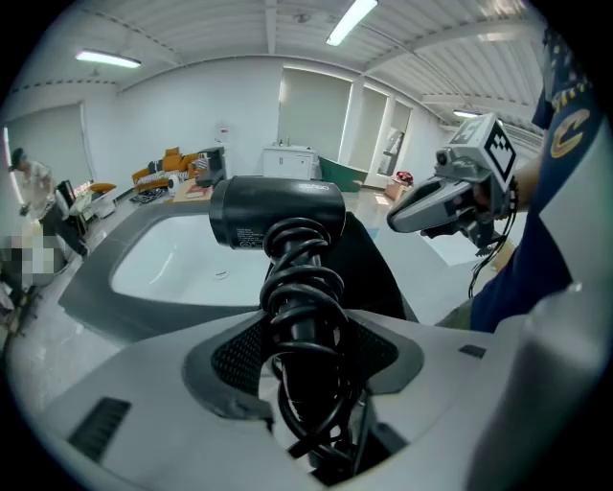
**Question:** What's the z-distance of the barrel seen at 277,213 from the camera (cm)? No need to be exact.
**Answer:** Roughly 12 cm from the viewpoint.

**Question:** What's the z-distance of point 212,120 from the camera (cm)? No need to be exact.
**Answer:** Roughly 220 cm from the viewpoint.

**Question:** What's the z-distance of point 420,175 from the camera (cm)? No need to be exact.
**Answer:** Roughly 373 cm from the viewpoint.

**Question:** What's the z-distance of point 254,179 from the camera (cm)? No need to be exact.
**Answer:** Roughly 13 cm from the viewpoint.

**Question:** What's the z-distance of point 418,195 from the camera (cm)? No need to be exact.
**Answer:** Roughly 17 cm from the viewpoint.

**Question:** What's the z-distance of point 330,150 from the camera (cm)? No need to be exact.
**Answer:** Roughly 319 cm from the viewpoint.

